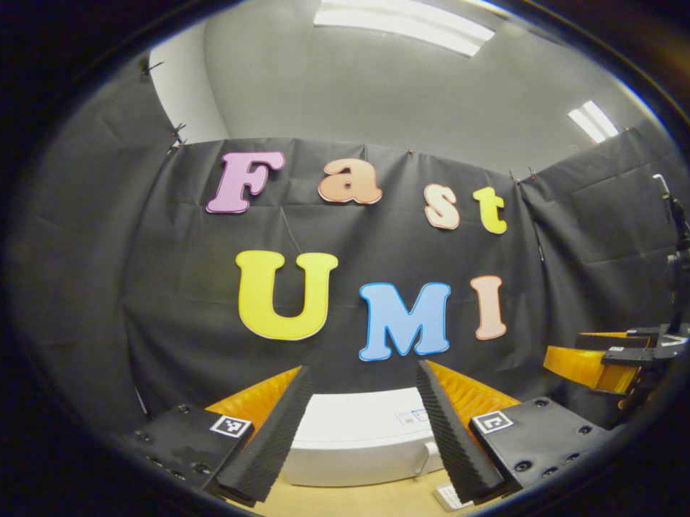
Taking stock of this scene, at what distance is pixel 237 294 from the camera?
27.12 inches

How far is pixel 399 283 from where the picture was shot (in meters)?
0.795

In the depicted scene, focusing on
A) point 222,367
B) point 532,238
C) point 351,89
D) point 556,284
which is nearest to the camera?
point 222,367

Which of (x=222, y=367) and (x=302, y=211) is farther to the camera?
(x=302, y=211)

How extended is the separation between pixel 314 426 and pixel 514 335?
0.901 metres

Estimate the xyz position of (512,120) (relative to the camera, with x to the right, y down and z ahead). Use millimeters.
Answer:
(1685, -1645, 1460)

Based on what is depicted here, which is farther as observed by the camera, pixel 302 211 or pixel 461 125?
pixel 461 125

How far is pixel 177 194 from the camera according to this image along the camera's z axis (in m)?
0.756

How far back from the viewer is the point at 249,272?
2.357 feet

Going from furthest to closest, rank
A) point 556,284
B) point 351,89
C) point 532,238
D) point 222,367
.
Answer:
point 351,89 > point 532,238 > point 556,284 > point 222,367

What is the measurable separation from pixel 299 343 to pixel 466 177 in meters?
1.135

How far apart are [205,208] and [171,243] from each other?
0.205 m

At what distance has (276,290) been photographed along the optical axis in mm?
724

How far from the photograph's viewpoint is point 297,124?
1998 mm

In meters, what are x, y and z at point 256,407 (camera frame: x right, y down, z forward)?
(-0.044, 0.081, 0.083)

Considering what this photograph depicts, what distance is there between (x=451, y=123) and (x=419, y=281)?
6.809 ft

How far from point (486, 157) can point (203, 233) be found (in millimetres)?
2845

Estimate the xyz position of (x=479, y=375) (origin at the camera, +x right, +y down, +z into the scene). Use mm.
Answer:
(546, 550, 708)

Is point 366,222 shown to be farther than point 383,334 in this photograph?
Yes

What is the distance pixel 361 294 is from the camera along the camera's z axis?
0.760 m

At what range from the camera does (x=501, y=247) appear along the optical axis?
90.5 centimetres

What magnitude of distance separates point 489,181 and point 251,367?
1.458 metres

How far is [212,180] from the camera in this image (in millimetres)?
808
